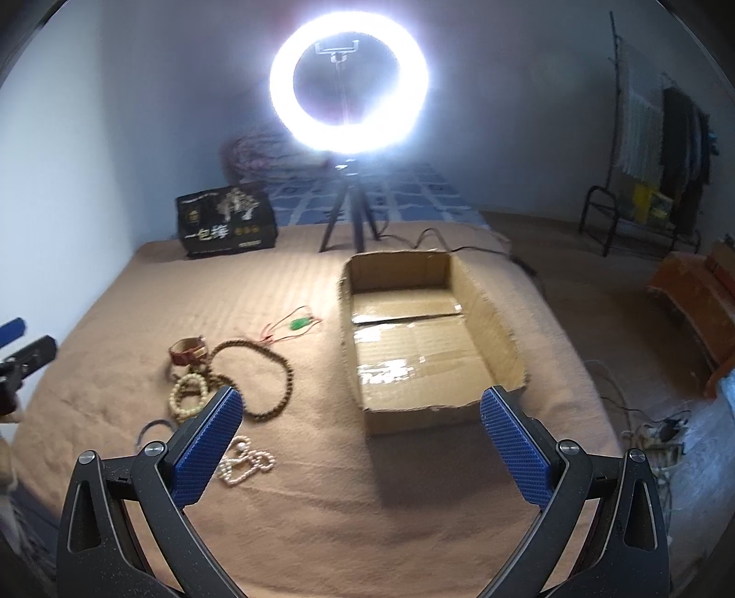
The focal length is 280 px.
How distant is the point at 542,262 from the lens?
1.179 m

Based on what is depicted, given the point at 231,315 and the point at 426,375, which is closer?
the point at 426,375

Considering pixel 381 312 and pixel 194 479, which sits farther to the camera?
pixel 381 312

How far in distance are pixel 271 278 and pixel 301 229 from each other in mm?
216

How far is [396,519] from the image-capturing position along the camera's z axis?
194mm

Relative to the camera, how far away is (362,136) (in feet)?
1.355

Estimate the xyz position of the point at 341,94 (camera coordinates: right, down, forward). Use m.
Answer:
(-0.034, -0.350, 0.373)

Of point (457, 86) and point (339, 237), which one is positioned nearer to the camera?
point (339, 237)

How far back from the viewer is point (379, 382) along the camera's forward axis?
1.020 ft

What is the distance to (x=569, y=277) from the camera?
3.520ft

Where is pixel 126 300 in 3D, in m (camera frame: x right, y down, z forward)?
(-0.519, -0.011, 0.466)

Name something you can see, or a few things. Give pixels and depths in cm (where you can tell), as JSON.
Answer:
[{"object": "pearl strand", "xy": [244, 465]}, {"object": "box", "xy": [414, 331], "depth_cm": 37.2}, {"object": "clothes rack", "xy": [643, 138]}]

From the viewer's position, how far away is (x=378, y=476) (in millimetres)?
229

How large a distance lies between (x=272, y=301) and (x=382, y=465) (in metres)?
0.309

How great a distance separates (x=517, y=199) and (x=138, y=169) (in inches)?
80.20

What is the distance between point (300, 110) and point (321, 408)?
461 mm

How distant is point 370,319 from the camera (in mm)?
390

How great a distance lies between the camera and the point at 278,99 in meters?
0.379
